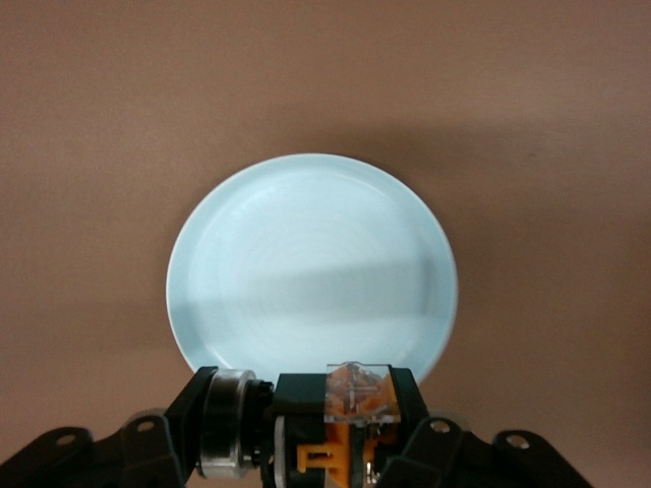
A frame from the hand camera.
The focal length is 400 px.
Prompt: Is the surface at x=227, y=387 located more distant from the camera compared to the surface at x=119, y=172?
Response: no

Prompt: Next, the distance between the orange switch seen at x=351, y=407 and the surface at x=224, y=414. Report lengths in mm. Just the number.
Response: 39

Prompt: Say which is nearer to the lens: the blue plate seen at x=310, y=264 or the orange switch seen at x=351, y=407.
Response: orange switch

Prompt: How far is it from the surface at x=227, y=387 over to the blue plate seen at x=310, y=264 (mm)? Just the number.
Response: 138

